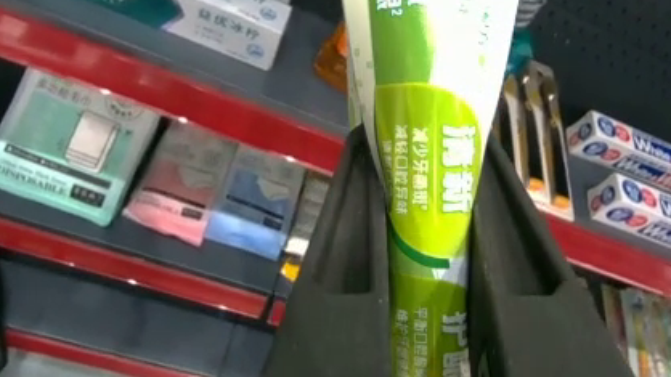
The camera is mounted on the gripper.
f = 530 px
Estimate the extra distance from the camera to the surface at x=66, y=185 compared with the surface at x=129, y=71.
A: 324 millimetres
B: 202 millimetres
A
Estimate the distance from the camera to the surface at x=610, y=231.
A: 1142 millimetres
B: 365 millimetres
C: 534 millimetres
D: 781 millimetres
C
Not the pixel distance, the real one: how far is the surface at x=66, y=185 from the surface at x=130, y=268?
A: 148 millimetres
B: 233 millimetres
A
Is the surface at x=434, y=337 further back in the scene than the surface at x=66, y=278?
A: Yes
B: No
B
quick check: the surface at x=408, y=108 or the surface at x=130, y=268 closer to cam?
A: the surface at x=130, y=268
B: the surface at x=408, y=108
B
Determine the distance from the surface at x=129, y=71 to the surface at x=434, y=337.
A: 289 millimetres
B: 407 millimetres
B
How far is the surface at x=408, y=108 from the surface at x=610, y=231?
A: 540 millimetres
B: 944 millimetres
A
